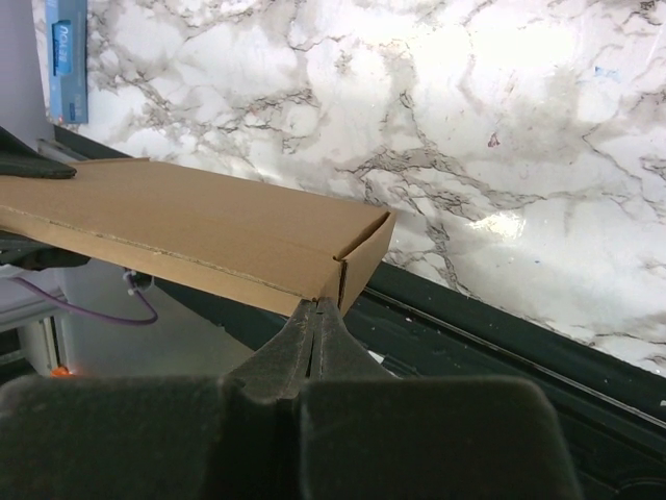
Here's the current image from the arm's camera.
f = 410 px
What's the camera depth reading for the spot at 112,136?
53.7 cm
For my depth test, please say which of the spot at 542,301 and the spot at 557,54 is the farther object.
the spot at 542,301
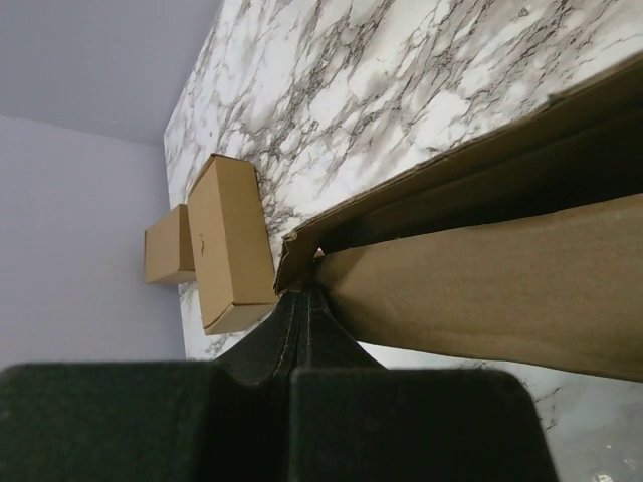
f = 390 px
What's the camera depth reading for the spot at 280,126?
43.5 cm
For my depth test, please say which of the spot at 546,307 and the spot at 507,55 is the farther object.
the spot at 507,55
